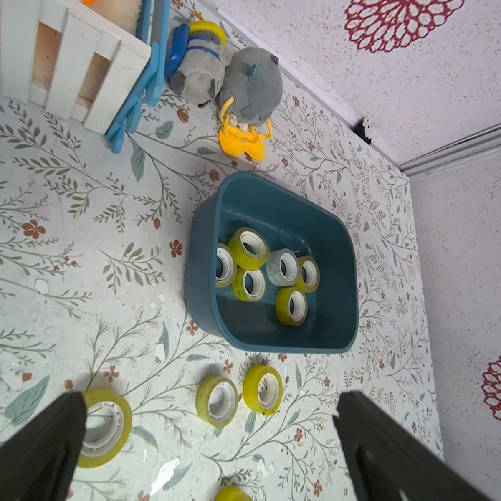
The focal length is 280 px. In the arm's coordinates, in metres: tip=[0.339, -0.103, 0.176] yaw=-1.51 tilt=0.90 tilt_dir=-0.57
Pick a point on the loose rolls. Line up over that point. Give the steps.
Loose rolls: pixel (103, 427)
Where the gripper would land: (89, 352)
Gap right in the image ≈ 0.014 m
Gap up in the image ≈ -0.055 m
Image right, in the arm's axes = (cos(yaw), sin(yaw)) = (cos(-1.51), sin(-1.51)) = (0.061, -0.998)
Image up, in the arm's axes = (-sin(yaw), cos(yaw)) = (0.998, 0.061)
Move = gap right · image right + gap up · image up = 0.014 · (0.061, -0.998) + (-0.055) · (0.998, 0.061) = (-0.054, -0.017) m
New position = tip + move = (0.339, -0.103) + (-0.054, -0.017) = (0.285, -0.120) m
Length of the move = √((-0.054)² + (-0.017)²) = 0.057 m
Lined up before moving (within 0.02 m)? 0.057 ≥ 0.02, so no
